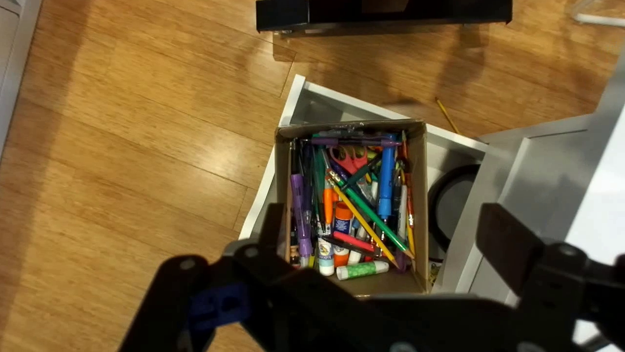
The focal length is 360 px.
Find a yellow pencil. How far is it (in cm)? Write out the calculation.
Position in the image: (337, 189)
Edge pixels: (329, 180), (398, 267)
Apparent span = √((398 − 329)² + (267 − 180)²) = 111 px
True span ≈ 15.5 cm
Distance from the camera = focal length × true span / apparent span = 360 × 15.5 / 111 = 50.3 cm
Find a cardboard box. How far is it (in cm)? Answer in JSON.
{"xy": [391, 282], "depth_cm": 50.8}
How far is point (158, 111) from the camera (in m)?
1.057
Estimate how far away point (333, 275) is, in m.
0.539
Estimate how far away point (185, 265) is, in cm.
10.6
